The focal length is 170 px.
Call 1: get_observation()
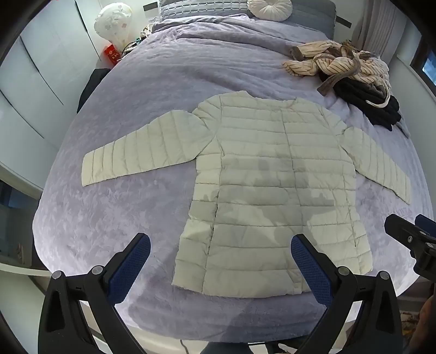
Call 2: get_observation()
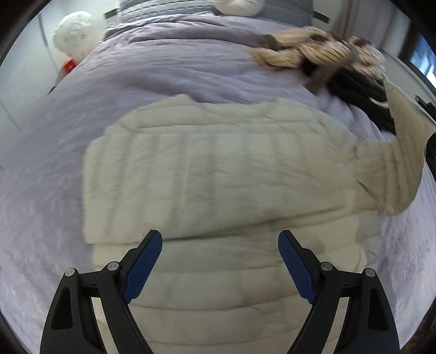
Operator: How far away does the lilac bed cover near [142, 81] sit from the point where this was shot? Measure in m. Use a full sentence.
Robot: From the viewpoint of this photo, the lilac bed cover near [142, 81] is 0.379 m away.
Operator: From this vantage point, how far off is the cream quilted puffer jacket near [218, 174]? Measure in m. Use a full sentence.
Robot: The range from the camera to the cream quilted puffer jacket near [218, 174] is 0.214 m.
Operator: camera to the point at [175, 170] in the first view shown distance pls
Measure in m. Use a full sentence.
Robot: The depth of the point at [175, 170] in the first view shown is 0.450 m.
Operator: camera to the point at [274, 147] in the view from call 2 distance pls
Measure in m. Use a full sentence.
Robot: From the look of it, the point at [274, 147] in the view from call 2 is 0.237 m from the camera.
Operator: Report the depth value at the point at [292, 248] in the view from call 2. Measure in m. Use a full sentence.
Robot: The picture puts the point at [292, 248] in the view from call 2 at a depth of 0.088 m.
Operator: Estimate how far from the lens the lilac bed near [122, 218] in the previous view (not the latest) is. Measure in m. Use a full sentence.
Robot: The lilac bed near [122, 218] in the previous view (not the latest) is at a depth of 0.402 m.
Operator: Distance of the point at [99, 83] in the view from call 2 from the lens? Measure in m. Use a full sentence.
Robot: From the lens, the point at [99, 83] in the view from call 2 is about 0.414 m away.
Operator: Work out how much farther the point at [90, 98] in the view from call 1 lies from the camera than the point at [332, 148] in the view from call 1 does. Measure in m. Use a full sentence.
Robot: From the camera, the point at [90, 98] in the view from call 1 is more distant than the point at [332, 148] in the view from call 1 by 0.237 m.
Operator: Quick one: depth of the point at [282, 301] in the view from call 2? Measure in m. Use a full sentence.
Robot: Along the camera's viewing axis, the point at [282, 301] in the view from call 2 is 0.150 m out.
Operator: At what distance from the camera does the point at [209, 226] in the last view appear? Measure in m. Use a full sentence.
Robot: Measured from the camera, the point at [209, 226] in the last view is 0.190 m away.
